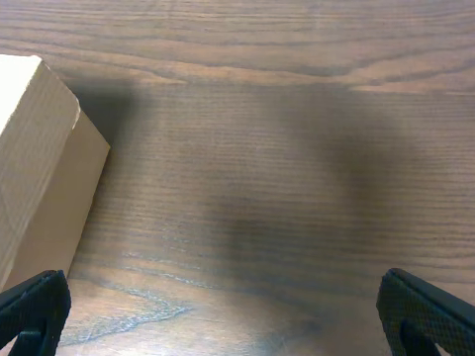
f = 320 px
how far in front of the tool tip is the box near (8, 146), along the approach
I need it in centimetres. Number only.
6.9

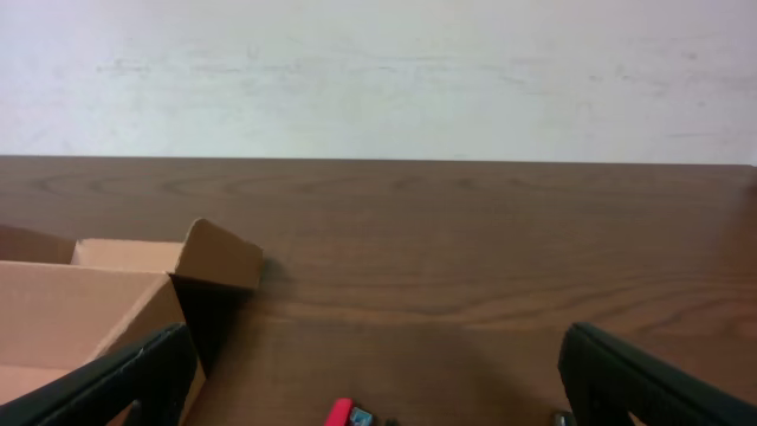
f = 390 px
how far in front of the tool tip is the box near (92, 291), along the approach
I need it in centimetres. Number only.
12.7

